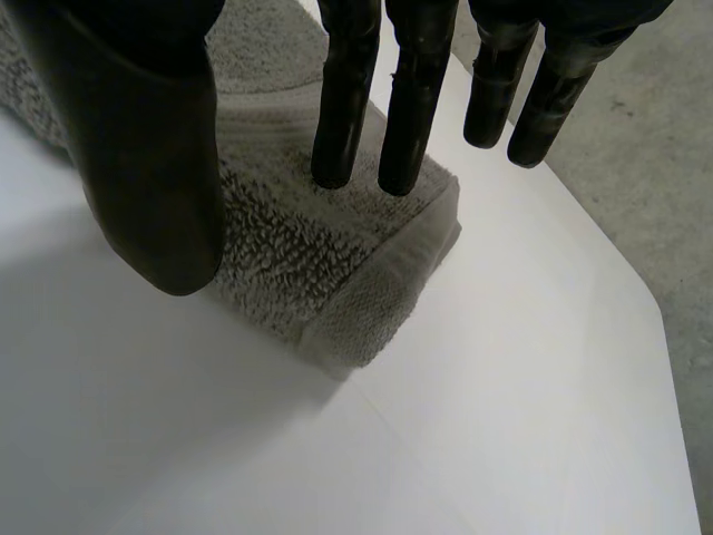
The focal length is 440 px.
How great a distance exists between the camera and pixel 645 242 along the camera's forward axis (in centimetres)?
57.0

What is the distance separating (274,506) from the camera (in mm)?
116

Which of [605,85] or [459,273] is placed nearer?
[459,273]

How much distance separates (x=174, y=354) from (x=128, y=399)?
16 mm

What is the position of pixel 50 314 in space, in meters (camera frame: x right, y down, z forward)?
(-0.072, 0.012, 0.104)

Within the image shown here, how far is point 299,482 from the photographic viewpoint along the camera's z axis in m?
0.12

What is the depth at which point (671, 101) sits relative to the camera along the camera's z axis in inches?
20.01

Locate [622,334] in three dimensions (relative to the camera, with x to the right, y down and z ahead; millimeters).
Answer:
(242, 64, 391)

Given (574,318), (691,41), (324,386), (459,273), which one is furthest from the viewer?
(691,41)

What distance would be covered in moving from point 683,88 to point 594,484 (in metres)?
0.49

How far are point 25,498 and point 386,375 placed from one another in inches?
4.35

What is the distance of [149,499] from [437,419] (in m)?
0.11

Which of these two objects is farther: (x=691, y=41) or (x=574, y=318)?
(x=691, y=41)

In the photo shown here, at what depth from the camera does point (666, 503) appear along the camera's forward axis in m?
0.28

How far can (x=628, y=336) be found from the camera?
0.40m

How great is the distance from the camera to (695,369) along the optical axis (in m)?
0.59

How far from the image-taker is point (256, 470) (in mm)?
118

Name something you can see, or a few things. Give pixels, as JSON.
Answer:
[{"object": "towel", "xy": [322, 255]}]
